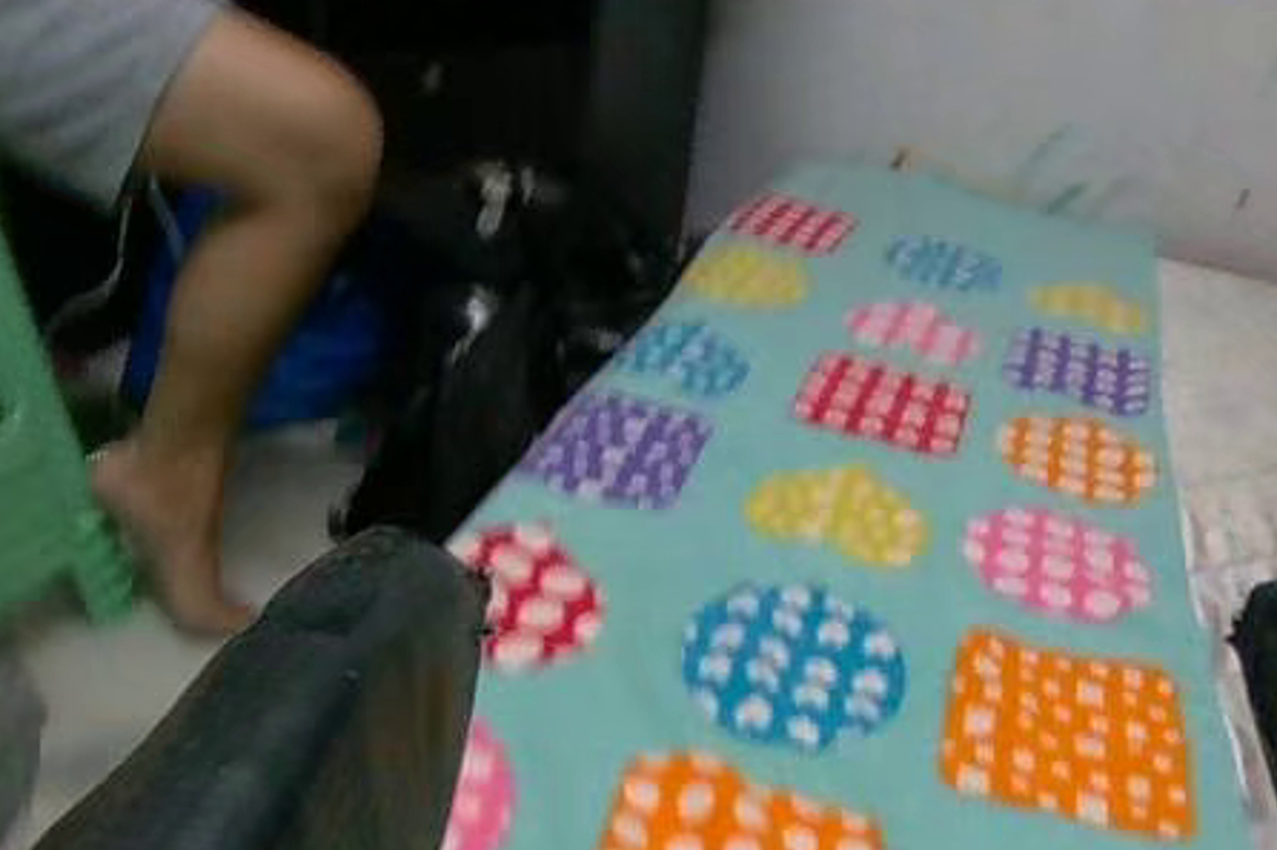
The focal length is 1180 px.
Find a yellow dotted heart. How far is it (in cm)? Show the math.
Position in the image: (840, 510)
Opposite edges: (761, 486), (926, 533)
Size in the image = sqrt((926 - 761)^2 + (533 - 486)^2) = 172 px
Real size: about 11.3 cm
Depth = focal length * real size / size in the image = 1180 * 11.3 / 172 = 77.5 cm
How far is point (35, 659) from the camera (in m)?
1.067
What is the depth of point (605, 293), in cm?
107.6
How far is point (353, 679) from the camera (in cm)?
7.2
